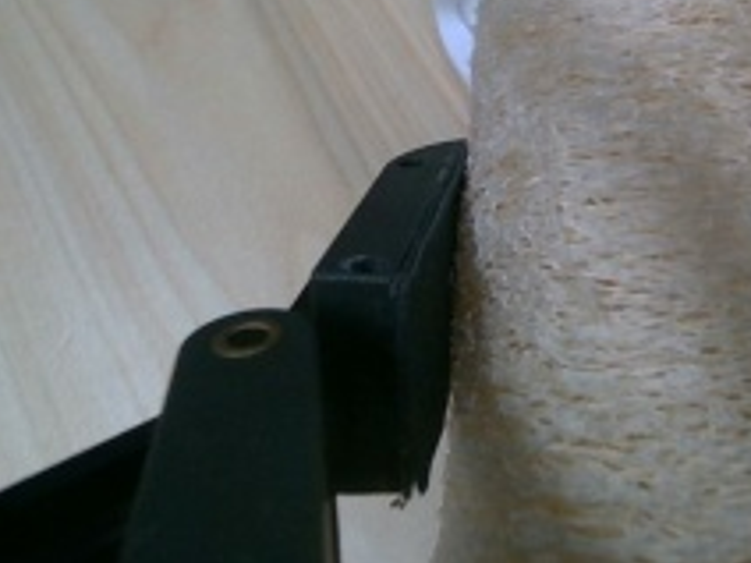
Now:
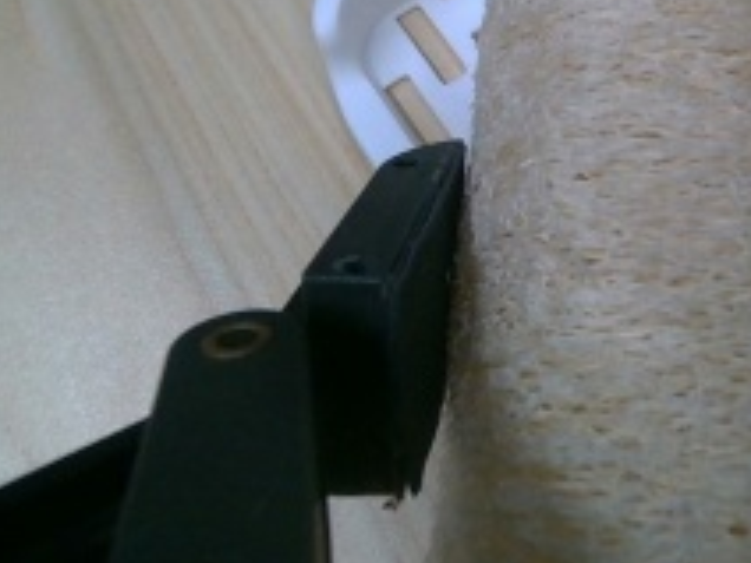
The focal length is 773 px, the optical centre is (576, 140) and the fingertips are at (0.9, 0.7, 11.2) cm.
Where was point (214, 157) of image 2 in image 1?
[347, 79]
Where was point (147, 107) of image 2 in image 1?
[296, 42]
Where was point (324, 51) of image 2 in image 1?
[432, 2]
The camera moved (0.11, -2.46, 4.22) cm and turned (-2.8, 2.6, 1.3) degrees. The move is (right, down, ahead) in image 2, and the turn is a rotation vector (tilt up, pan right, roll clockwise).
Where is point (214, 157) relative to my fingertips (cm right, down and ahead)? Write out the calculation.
Same point in image 1: (347, 79)
Lens distortion: small
Without the rotation = (347, 79) rotated by (2.8, -2.6, -1.3) degrees = (305, 45)
Disparity in y = 45 − 157 = -112 px
Pixels from centre = 45 − 140 = -95 px
Depth = (focal length × move down − pixels from centre × move ahead) / disparity = (773 × (-2.46) − (-95) × 4.22) / (-112) = (-1901.58 − (-400.9)) / (-112) = -1500.68 / (-112) = 13.4 cm
Right of the camera = (x − centre x) × depth / focal length = (214 − 576) × 13.4 / 773 = -6.3 cm
Down from the camera = (y − centre y) × depth / focal length = (157 − 140) × 13.4 / 773 = 0.3 cm
Offset = (right, down, depth) − fingertips = (-6.3, 0.3, 13.4) − (0.9, 0.7, 11.2) = (-7.2, -0.4, 2.2) cm
Would the fingertips close on that exact spot? no
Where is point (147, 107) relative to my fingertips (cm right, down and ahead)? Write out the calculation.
Same point in image 1: (296, 42)
Lens distortion: small
Without the rotation = (296, 42) rotated by (2.8, -2.6, -1.3) degrees = (251, 8)
Disparity in x = 251 − 147 = 104 px
Pixels from centre = 251 − 576 = -325 px
Depth = (focal length × move right − pixels from centre × move ahead) / disparity = (773 × 0.11 − (-325) × 4.22) / 104 = (85.03 − (-1371.5)) / 104 = 1456.53 / 104 = 14.0 cm
Right of the camera = (x − centre x) × depth / focal length = (147 − 576) × 14.0 / 773 = -7.8 cm
Down from the camera = (y − centre y) × depth / focal length = (107 − 140) × 14.0 / 773 = -0.6 cm
Offset = (right, down, depth) − fingertips = (-7.8, -0.6, 14.0) − (0.9, 0.7, 11.2) = (-8.7, -1.3, 2.8) cm
Would the fingertips close on that exact spot? no
